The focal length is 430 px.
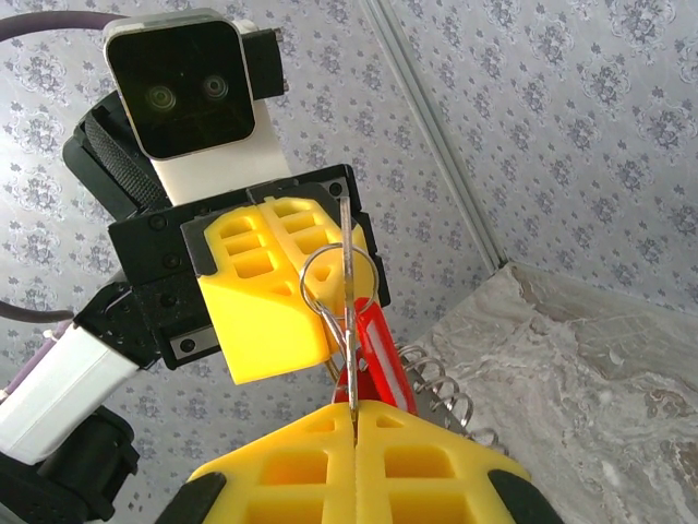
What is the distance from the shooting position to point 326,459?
0.07 m

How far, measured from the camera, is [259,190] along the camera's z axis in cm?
16.1

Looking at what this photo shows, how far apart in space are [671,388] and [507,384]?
8.54 inches

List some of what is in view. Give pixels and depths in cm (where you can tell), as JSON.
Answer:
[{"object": "red key", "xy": [376, 349], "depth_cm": 12.0}, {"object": "split ring", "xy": [311, 286]}]

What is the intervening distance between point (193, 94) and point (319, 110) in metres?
0.67

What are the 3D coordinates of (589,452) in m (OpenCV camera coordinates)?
(0.306, 0.243, 0.539)

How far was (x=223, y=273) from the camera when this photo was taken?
0.387 ft

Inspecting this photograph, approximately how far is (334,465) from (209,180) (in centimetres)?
13.4

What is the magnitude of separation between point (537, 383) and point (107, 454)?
58.4 centimetres

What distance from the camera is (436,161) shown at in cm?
89.4

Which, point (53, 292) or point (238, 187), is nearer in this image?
point (238, 187)

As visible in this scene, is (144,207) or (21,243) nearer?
(144,207)

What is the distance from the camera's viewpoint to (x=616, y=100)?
1.710ft

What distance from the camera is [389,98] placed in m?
0.83

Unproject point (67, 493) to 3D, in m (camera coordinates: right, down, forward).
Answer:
(-0.246, 0.201, 0.367)

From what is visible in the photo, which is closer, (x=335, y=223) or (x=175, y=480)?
(x=335, y=223)

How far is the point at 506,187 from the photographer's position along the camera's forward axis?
0.82 m

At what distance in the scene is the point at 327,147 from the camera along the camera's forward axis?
0.80 meters
